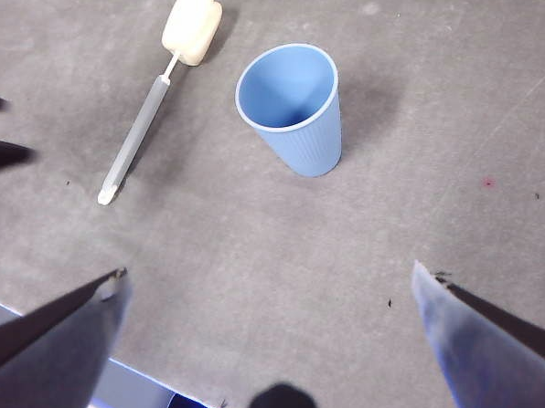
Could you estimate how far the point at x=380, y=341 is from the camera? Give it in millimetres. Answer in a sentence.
The point at x=380, y=341 sits 331 mm from the camera.
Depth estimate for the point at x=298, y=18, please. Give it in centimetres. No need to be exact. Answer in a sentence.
From the lens, the point at x=298, y=18 is about 49 cm away.
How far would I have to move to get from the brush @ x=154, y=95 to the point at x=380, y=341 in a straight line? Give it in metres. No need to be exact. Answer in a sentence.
The Euclidean distance from the brush @ x=154, y=95 to the point at x=380, y=341 measures 0.36 m.
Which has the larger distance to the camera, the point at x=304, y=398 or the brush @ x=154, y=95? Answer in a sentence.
Of the point at x=304, y=398 and the brush @ x=154, y=95, the one with the larger depth is the brush @ x=154, y=95.
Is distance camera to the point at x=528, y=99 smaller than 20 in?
Yes
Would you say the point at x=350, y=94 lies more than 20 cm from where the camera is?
Yes
